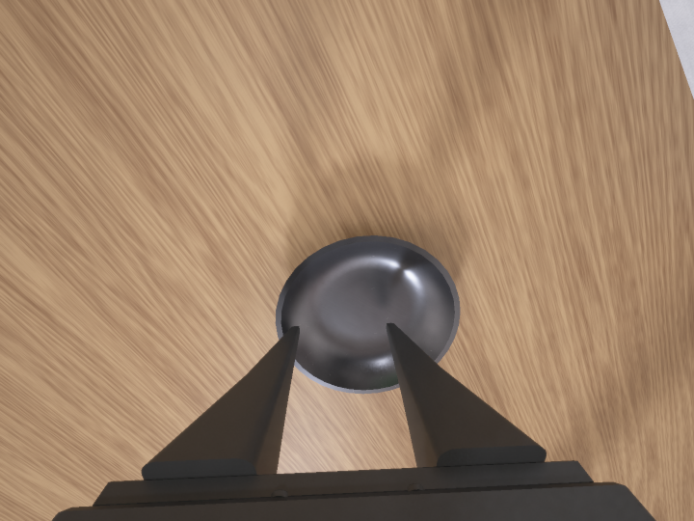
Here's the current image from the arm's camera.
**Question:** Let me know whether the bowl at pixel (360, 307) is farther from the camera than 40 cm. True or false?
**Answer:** False.

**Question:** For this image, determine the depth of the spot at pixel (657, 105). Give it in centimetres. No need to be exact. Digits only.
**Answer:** 13

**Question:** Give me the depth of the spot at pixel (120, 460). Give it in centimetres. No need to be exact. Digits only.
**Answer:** 21

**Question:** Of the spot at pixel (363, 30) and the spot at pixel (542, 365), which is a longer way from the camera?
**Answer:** spot at pixel (542, 365)

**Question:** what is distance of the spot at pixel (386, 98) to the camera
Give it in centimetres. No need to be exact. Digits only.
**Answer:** 13

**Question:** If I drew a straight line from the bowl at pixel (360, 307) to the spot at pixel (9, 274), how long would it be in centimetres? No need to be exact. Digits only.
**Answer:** 19

